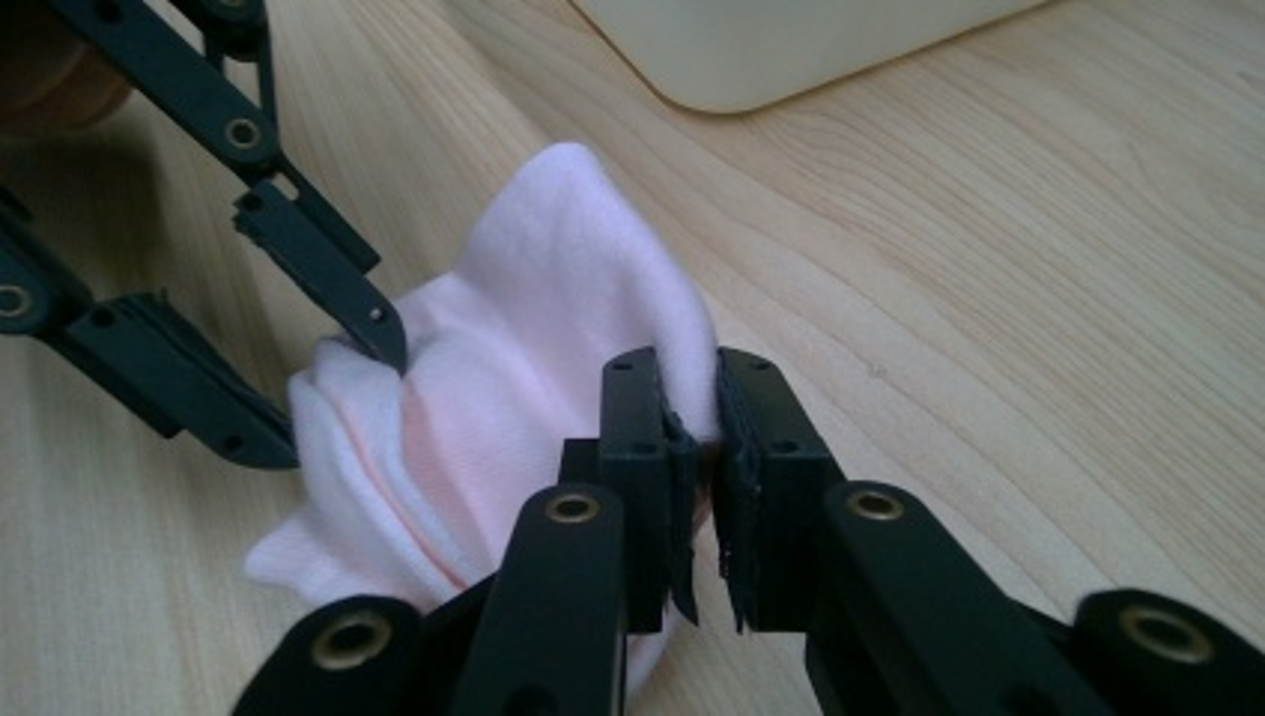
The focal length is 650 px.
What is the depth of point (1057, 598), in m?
0.12
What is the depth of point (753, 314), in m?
0.16
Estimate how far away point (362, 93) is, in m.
0.21
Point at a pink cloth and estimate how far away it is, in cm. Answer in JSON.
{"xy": [434, 443], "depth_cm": 9.1}
